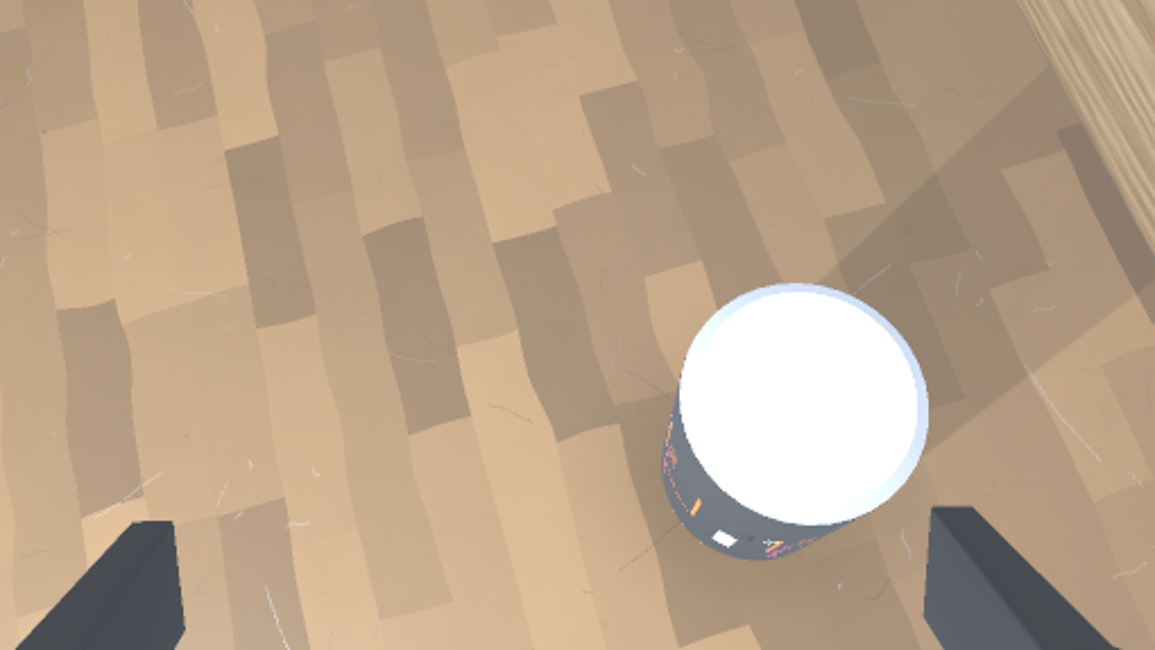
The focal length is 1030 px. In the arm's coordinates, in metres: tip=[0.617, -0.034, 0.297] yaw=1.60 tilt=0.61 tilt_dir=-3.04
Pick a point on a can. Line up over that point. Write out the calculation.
Can: pixel (791, 420)
Spot straight below the gripper: (592, 623)
Offset right in the picture ≈ 0.057 m
Offset up in the picture ≈ 0.046 m
Picture right, in the arm's axes = (cos(yaw), sin(yaw)) = (cos(1.60), sin(1.60)) = (-0.029, 1.000)
Picture up, in the arm's axes = (-sin(yaw), cos(yaw)) = (-1.000, -0.029)
Move = offset right × picture right + offset up × picture up = 0.057 × (-0.029, 1.000) + 0.046 × (-1.000, -0.029) = (-0.048, 0.056) m
Goal = tip + move = (0.617, -0.034) + (-0.048, 0.056) = (0.569, 0.022) m
Distance to move = √((-0.048)² + 0.056²) = 0.074 m
Lined up to begin with (within 0.02 m)? 0.074 ≥ 0.02, so no
